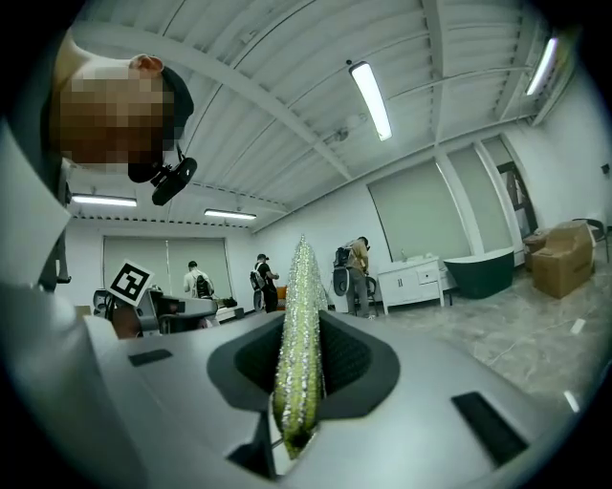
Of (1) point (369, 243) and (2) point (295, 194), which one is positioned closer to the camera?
(1) point (369, 243)

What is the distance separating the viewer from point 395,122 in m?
1.719

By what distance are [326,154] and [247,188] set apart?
5.778ft

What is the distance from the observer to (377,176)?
9.480ft

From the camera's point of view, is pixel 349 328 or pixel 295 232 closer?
pixel 349 328

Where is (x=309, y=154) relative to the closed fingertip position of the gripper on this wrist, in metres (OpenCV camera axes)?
(0.070, -1.549, 2.137)

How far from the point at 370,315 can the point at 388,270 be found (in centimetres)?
86.8

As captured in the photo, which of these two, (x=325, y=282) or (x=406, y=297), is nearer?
(x=406, y=297)

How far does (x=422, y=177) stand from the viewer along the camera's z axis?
2.367m

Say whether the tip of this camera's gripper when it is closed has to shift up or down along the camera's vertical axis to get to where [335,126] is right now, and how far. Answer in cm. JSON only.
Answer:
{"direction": "up", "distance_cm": 171.9}

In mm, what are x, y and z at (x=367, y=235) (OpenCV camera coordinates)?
(1357, -133, 3003)

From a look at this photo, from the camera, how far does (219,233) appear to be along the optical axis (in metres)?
4.277

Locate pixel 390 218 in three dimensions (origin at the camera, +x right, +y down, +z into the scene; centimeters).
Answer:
(179.0, -49.2, 275.9)

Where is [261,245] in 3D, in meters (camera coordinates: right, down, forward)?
(-1.530, 0.154, 4.868)

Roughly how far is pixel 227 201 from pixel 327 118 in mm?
2382

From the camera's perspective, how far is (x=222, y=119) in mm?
1256

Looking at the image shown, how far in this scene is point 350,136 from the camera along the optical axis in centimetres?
198.4

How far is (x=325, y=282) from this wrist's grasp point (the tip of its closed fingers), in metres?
3.532

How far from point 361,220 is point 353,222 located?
0.202 metres

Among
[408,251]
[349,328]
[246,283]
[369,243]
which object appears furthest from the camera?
[246,283]

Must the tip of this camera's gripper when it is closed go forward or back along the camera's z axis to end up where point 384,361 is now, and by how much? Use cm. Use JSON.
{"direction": "back", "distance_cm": 6.3}

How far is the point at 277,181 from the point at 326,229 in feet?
5.297

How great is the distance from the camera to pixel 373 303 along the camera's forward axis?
8.625 ft

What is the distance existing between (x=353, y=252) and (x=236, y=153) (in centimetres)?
240.0

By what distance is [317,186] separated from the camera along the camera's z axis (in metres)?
3.374

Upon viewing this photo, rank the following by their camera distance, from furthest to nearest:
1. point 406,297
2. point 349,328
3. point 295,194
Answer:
1. point 295,194
2. point 406,297
3. point 349,328

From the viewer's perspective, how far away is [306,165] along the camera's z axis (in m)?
2.545
